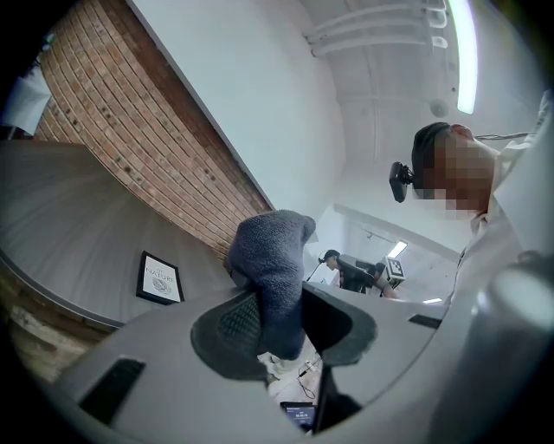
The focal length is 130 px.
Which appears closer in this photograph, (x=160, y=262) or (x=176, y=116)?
(x=160, y=262)

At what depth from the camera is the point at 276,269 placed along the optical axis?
0.091 meters

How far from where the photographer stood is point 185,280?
434 millimetres

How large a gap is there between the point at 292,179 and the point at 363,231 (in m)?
3.196

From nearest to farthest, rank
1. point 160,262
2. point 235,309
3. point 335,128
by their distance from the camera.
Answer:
1. point 235,309
2. point 160,262
3. point 335,128

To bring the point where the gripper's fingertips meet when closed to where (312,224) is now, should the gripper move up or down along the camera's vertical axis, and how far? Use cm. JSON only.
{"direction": "up", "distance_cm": 5.0}

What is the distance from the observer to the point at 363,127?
60.83 inches

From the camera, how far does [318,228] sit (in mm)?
1672

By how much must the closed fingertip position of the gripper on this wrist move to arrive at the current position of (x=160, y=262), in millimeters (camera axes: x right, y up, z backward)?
(-460, -105, -270)

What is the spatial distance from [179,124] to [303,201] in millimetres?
1412

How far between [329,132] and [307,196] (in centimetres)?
92.6

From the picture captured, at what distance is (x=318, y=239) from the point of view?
183.3cm

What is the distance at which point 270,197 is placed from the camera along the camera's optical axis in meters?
1.200

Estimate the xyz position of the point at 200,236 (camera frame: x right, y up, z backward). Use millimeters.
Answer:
(-662, -133, -983)

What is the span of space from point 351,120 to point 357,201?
1.266 meters

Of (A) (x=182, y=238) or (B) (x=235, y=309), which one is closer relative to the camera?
(B) (x=235, y=309)

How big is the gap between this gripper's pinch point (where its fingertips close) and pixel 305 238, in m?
0.041

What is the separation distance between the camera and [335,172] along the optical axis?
1.950m

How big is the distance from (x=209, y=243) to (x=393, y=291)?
1.226m

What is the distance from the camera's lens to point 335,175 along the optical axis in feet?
6.537

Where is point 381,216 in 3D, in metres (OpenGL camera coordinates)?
(1.243, 0.048, -1.383)

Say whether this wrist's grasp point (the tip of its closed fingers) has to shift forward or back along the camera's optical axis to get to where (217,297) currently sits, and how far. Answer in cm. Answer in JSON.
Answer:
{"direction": "back", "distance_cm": 3.5}

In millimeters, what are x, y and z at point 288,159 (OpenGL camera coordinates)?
(79, 575, -1182)

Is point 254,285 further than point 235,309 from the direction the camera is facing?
Yes

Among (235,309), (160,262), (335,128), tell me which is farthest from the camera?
(335,128)

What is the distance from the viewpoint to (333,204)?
5.917 ft

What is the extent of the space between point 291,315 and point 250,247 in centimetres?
6.2
